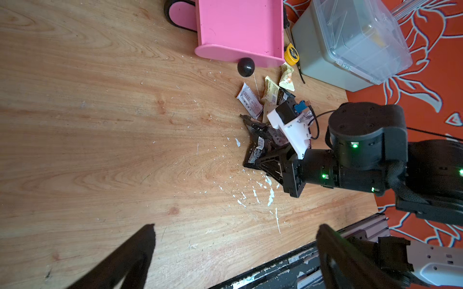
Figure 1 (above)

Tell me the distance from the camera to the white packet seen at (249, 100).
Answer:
~0.380 metres
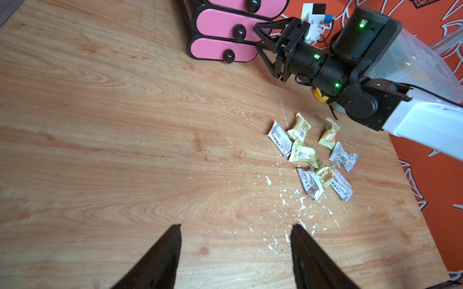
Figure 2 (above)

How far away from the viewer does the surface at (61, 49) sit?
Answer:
~0.272 metres
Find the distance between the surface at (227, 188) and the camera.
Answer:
~0.301 metres
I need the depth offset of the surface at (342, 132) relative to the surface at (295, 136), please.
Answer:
~0.113 metres
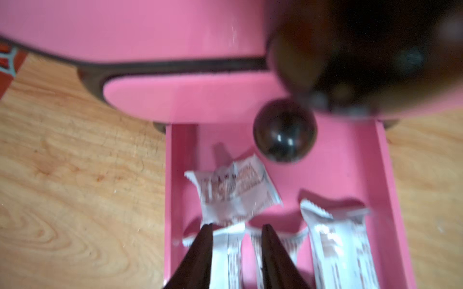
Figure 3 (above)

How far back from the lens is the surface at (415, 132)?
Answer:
~0.170 metres
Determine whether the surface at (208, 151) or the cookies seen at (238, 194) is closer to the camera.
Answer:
the cookies seen at (238, 194)
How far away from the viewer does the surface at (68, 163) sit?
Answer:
~0.186 metres
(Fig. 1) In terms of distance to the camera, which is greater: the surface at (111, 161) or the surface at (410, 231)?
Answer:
the surface at (410, 231)
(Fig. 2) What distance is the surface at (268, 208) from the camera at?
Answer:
~0.320 metres
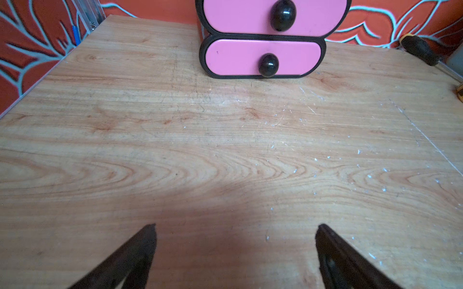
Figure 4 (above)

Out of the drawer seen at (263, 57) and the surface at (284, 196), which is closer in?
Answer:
the surface at (284, 196)
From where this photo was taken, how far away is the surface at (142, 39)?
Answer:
~0.311 metres
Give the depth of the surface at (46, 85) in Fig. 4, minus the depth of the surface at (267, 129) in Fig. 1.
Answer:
-0.137 metres
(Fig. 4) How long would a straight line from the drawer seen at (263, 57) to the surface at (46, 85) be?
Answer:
~0.298 metres
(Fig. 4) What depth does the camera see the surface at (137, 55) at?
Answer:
~0.278 metres
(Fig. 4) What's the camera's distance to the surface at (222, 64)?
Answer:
~0.237 metres
